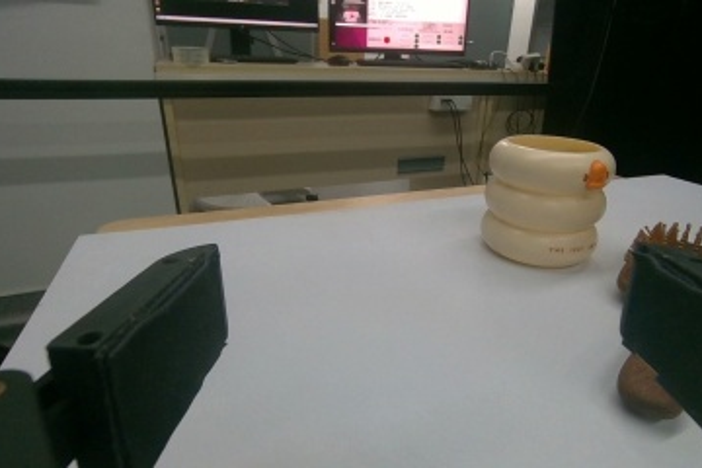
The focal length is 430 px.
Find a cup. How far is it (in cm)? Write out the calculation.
Location: (546, 199)
Opposite edges: (487, 193), (605, 208)
Size in pixels = √((605 − 487)² + (208 − 193)²) = 119 px
True size ≈ 9.7 cm
Distance from the camera = focal length × true size / size in pixels = 430 × 9.7 / 119 = 35.1 cm
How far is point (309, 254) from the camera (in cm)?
37.6
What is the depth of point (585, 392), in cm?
22.8
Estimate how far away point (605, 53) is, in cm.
122.3
